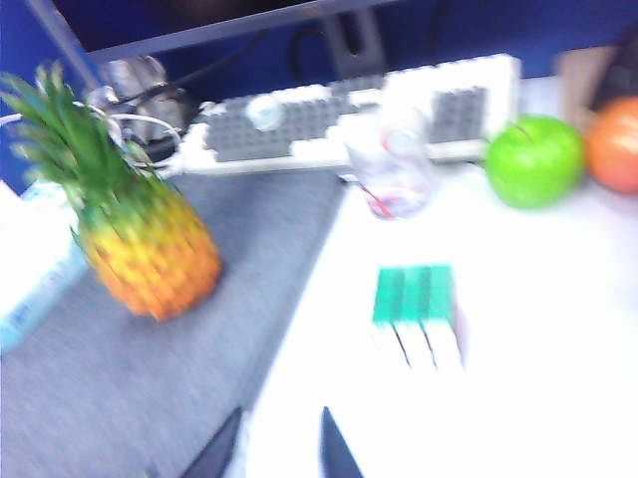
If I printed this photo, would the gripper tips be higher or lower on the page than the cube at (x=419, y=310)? Lower
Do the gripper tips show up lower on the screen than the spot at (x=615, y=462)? No
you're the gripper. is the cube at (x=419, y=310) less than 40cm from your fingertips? Yes
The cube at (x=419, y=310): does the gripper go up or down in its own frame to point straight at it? Down
